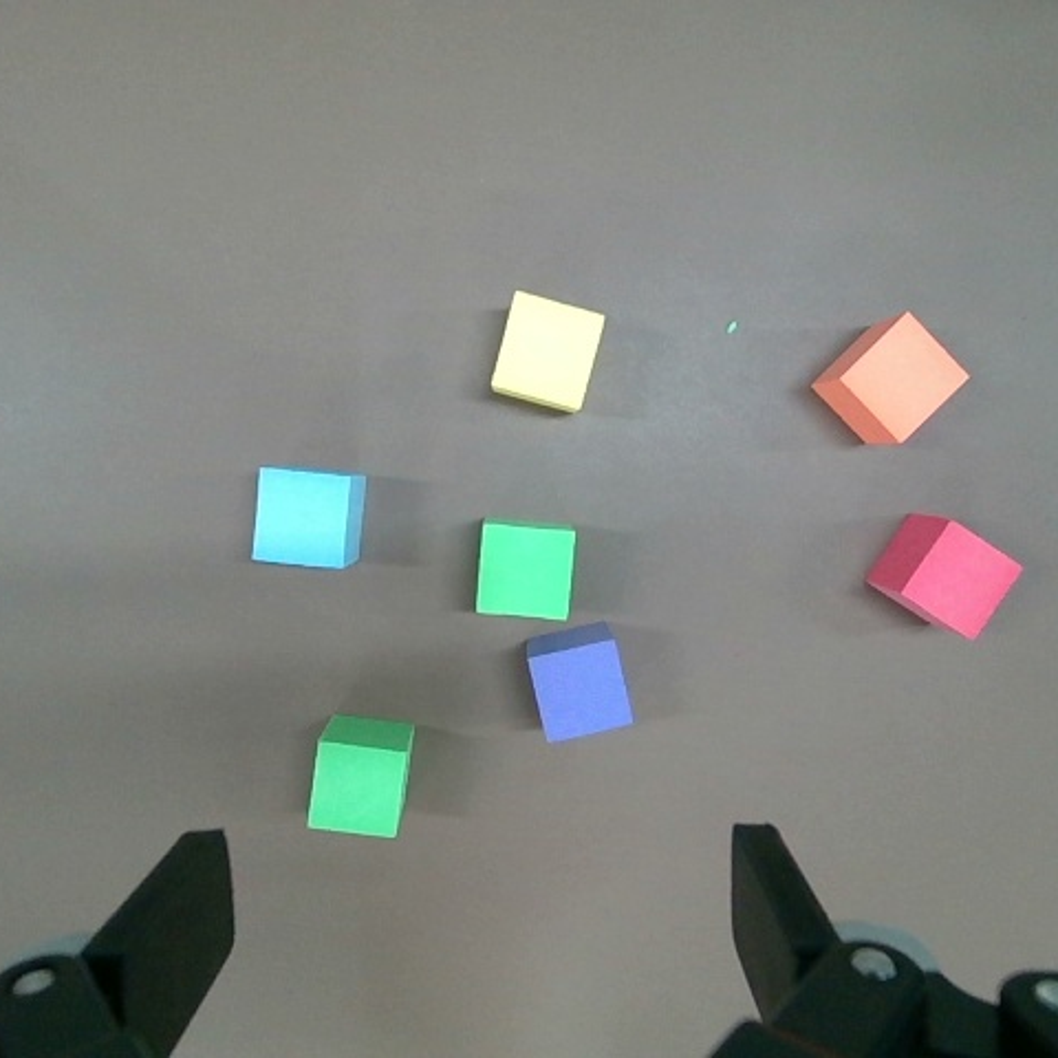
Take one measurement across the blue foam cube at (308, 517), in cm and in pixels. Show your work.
Physical size ≈ 6.1 cm
Edges: (305, 564), (313, 469)
Apparent size = √((313 - 305)² + (564 - 469)²) = 95 px
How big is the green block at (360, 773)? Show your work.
Physical size ≈ 7.6 cm
Edges: (353, 831), (368, 720)
Apparent size = √((368 - 353)² + (831 - 720)²) = 112 px
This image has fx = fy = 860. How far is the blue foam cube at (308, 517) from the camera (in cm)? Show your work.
Distance from the camera = focal length × physical size / apparent size = 860 × 6.1 / 95 = 55.2 cm
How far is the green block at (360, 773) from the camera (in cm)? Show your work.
Distance from the camera = focal length × physical size / apparent size = 860 × 7.6 / 112 = 58.4 cm
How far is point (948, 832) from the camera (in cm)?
64.1
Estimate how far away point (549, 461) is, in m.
0.611
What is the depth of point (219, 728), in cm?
62.2
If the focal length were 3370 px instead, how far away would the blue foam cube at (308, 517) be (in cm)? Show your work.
Distance from the camera = focal length × physical size / apparent size = 3370 × 6.1 / 95 = 216.4 cm
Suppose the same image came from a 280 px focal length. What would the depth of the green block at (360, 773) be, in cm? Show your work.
Distance from the camera = focal length × physical size / apparent size = 280 × 7.6 / 112 = 19.0 cm
